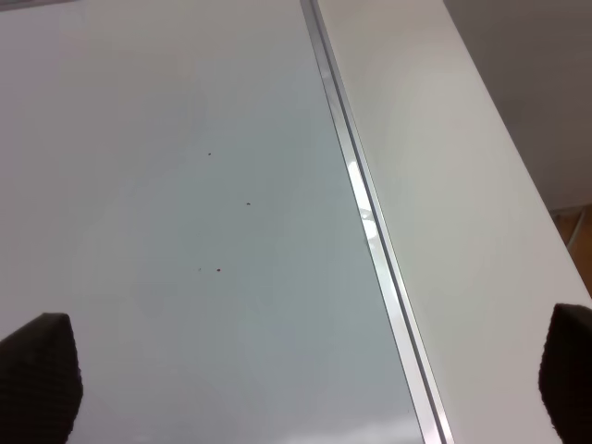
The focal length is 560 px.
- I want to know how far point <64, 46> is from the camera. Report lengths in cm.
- 58.1cm.
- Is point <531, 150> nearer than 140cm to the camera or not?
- Yep.
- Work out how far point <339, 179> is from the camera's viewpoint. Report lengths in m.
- 0.470m.
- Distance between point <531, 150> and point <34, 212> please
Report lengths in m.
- 0.894m.
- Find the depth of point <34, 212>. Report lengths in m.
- 0.449m.
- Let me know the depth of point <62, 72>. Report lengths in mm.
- 555mm.
